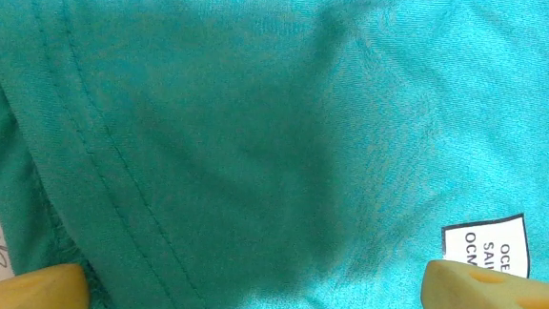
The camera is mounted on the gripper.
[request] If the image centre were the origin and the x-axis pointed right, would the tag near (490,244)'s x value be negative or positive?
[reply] positive
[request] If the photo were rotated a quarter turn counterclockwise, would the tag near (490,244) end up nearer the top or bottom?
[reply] top
